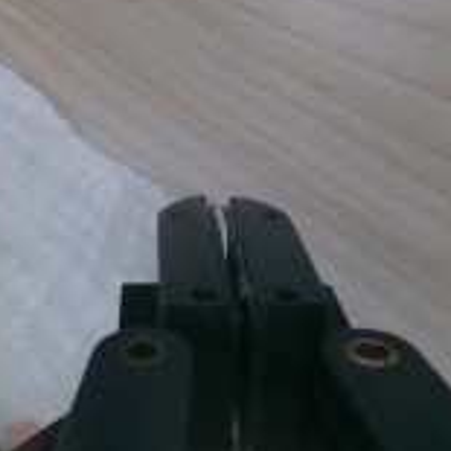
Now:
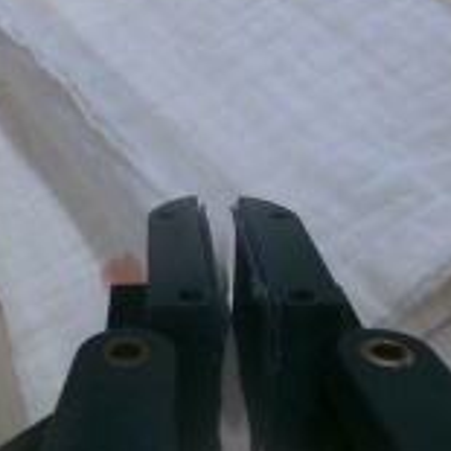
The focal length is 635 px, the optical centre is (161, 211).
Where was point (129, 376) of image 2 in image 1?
on the gripper
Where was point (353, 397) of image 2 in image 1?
on the gripper
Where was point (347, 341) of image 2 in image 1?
on the gripper
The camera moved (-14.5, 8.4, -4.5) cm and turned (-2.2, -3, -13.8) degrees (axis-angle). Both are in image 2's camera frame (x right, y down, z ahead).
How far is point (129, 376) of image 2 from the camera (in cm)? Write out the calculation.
Same point in image 1: it moves with the camera, so can't triangulate
Depth ≈ 6.5 cm
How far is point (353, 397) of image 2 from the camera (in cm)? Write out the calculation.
Same point in image 1: it moves with the camera, so can't triangulate
Depth ≈ 6.3 cm
